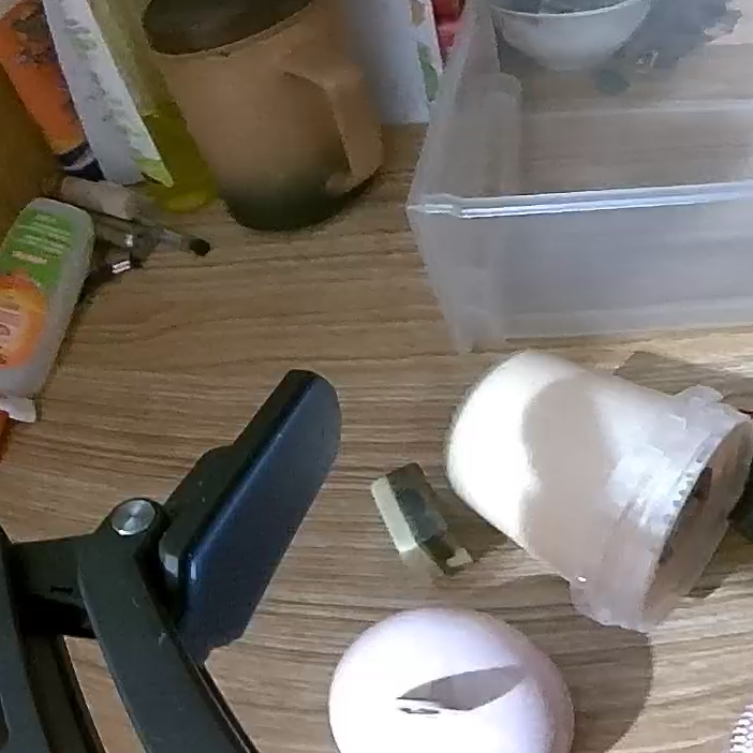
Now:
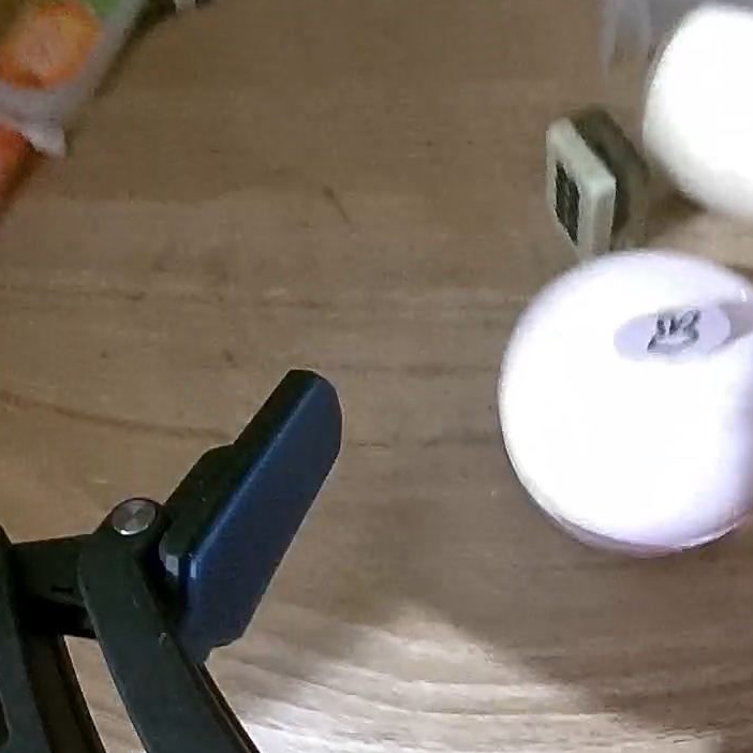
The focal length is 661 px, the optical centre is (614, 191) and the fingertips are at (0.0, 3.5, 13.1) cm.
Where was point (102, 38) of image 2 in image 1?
[52, 309]
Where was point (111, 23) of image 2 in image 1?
[58, 294]
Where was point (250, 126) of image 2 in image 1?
[173, 415]
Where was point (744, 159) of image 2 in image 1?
[529, 517]
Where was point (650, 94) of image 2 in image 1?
[448, 456]
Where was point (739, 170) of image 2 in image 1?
[525, 526]
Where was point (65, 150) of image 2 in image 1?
[36, 417]
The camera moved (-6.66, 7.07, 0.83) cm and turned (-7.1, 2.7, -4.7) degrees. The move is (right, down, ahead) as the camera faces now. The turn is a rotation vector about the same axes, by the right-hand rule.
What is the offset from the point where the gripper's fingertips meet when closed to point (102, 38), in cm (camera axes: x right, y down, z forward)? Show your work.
Same point in image 1: (52, 309)
Lens distortion: too large to triangulate
Depth ~ 20.5 cm
Right of the camera ~ -21.0 cm
Down from the camera ~ -6.3 cm
From the fingertips = (right, down, depth) - fingertips = (-21.0, -6.3, 20.5) - (0.0, 3.5, 13.1) = (-21.0, -9.8, 7.4) cm
Between the fingers? no
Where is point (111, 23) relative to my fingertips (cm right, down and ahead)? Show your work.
Same point in image 1: (58, 294)
Lens distortion: too large to triangulate
Depth ~ 20.9 cm
Right of the camera ~ -20.9 cm
Down from the camera ~ -7.0 cm
From the fingertips = (right, down, depth) - fingertips = (-20.9, -7.0, 20.9) - (0.0, 3.5, 13.1) = (-20.9, -10.5, 7.8) cm
Between the fingers? no
